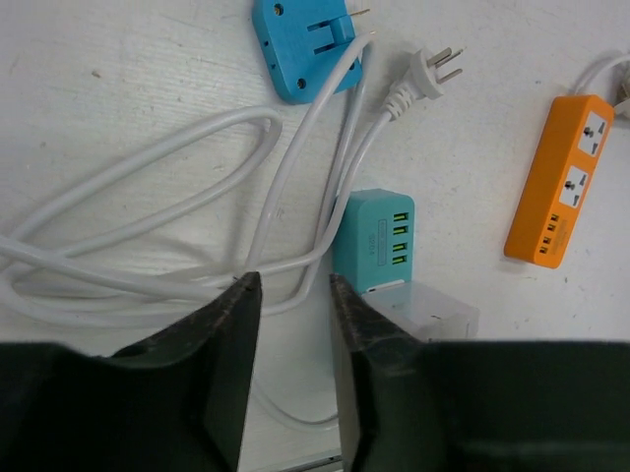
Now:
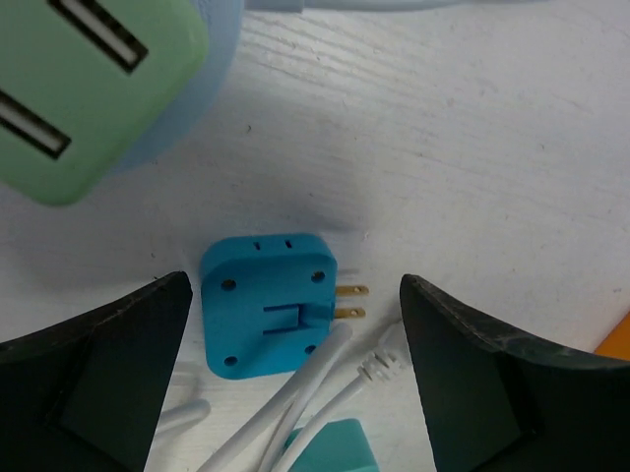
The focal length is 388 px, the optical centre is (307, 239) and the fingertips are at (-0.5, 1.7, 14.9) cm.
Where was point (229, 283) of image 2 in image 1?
[278, 8]
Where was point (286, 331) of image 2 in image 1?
[329, 49]
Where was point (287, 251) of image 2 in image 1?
out of view
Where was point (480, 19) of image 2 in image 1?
out of view
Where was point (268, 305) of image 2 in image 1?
[309, 24]
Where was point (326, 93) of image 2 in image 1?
out of view
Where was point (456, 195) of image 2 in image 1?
out of view
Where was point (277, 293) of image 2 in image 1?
[311, 12]
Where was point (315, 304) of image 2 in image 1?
[339, 21]
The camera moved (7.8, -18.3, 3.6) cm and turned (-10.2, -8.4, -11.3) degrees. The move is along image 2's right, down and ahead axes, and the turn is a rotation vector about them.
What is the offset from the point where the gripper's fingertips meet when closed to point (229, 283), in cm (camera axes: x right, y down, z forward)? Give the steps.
Match in image 1: (278, 8)
Lens distortion: small
Corrected for the turn = (278, 8) rotated by (10.2, 8.4, 11.3) degrees = (395, -96)
Parallax in y = -96 - 283 = -379 px
Pixels from centre = -96 - 239 = -335 px
Depth = (focal length * move down - pixels from centre * move ahead) / parallax = (388 * (-18.3) - (-335) * 3.6) / (-379) = (-7100.4 - (-1206)) / (-379) = -5894.4 / (-379) = 15.6 cm
Right of the camera = (x - centre x) * depth / focal length = (229 - 307) * 15.6 / 388 = -3.1 cm
Down from the camera = (y - centre y) * depth / focal length = (283 - 239) * 15.6 / 388 = 1.8 cm
From the fingertips = (right, down, depth) - fingertips = (-3.1, 1.8, 15.6) - (-0.5, 1.7, 14.9) = (-2.6, 0.1, 0.7) cm
Between the fingers? maybe
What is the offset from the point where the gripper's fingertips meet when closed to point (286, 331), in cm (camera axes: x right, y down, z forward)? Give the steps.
Match in image 1: (329, 49)
Lens distortion: small
Corrected for the turn = (329, 49) rotated by (10.2, 8.4, 11.3) degrees = (443, -37)
Parallax in y = -37 - 331 = -368 px
Pixels from centre = -37 - 239 = -276 px
Depth = (focal length * move down - pixels from centre * move ahead) / parallax = (388 * (-18.3) - (-276) * 3.6) / (-368) = (-7100.4 - (-993.6)) / (-368) = -6106.8 / (-368) = 16.6 cm
Right of the camera = (x - centre x) * depth / focal length = (286 - 307) * 16.6 / 388 = -0.9 cm
Down from the camera = (y - centre y) * depth / focal length = (331 - 239) * 16.6 / 388 = 3.9 cm
From the fingertips = (right, down, depth) - fingertips = (-0.9, 3.9, 16.6) - (-0.5, 1.7, 14.9) = (-0.4, 2.2, 1.7) cm
Between the fingers? no
